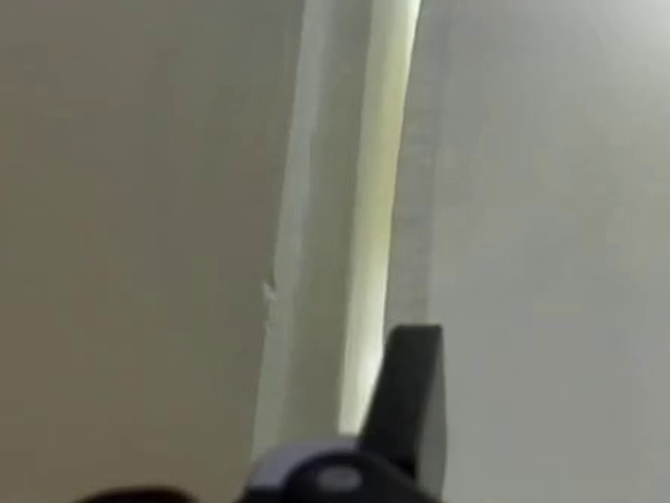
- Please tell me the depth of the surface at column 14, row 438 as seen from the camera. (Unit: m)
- 0.234 m.
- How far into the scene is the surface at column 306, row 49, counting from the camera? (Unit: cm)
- 24.9 cm.
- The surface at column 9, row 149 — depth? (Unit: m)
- 0.265 m.
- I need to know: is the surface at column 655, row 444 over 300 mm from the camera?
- Nope.
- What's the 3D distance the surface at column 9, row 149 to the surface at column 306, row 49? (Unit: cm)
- 7.0 cm.
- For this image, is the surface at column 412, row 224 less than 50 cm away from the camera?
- Yep.
